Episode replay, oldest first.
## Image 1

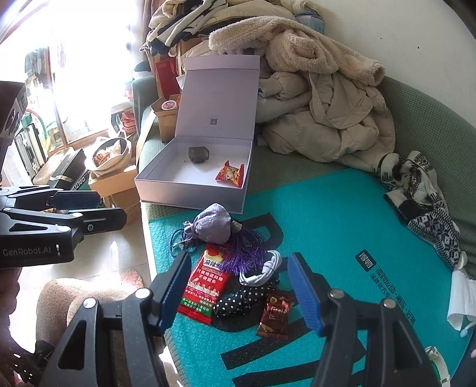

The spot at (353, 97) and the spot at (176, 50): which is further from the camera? the spot at (176, 50)
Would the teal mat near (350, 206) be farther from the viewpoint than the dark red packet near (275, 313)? yes
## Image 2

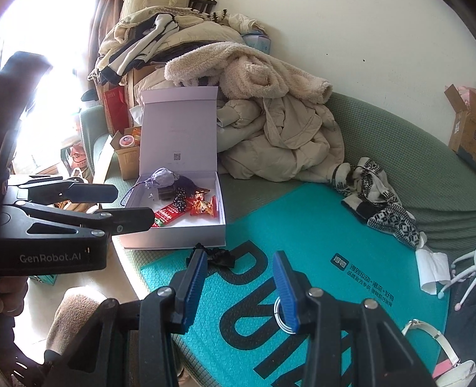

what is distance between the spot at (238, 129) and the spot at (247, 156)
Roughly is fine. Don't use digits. ninety-two millimetres
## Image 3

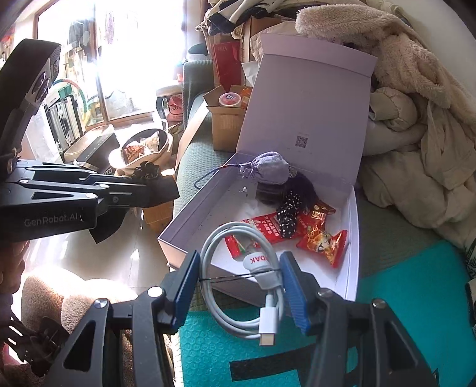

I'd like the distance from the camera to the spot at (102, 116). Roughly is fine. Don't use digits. one thousand eight hundred forty-eight millimetres
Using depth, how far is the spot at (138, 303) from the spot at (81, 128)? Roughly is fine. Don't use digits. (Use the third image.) two thousand five hundred fifty-two millimetres
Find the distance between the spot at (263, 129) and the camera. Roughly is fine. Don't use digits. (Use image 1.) five hundred ninety-five millimetres
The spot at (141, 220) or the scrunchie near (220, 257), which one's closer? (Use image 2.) the spot at (141, 220)
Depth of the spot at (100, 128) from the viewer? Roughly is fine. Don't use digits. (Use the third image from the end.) one thousand eight hundred seventy-three millimetres
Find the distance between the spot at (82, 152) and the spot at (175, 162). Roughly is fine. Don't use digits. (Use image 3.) six hundred nine millimetres
